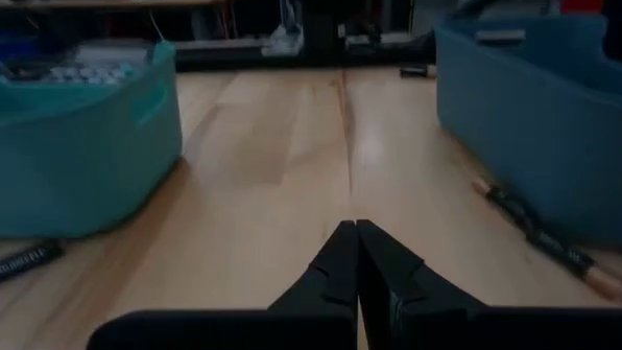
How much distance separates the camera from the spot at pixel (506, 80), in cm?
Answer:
Relative to the camera, the spot at pixel (506, 80) sits at a depth of 18.1 centimeters.
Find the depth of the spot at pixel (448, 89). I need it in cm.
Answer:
Measured from the camera, the spot at pixel (448, 89) is 26.0 centimeters away.
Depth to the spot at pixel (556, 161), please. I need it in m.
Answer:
The camera sees the spot at pixel (556, 161) at a depth of 0.157 meters.
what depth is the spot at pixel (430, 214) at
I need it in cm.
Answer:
In camera coordinates, the spot at pixel (430, 214) has a depth of 19.8 centimeters.
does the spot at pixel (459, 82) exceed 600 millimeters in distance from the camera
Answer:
no
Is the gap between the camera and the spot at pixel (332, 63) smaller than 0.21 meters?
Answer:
no
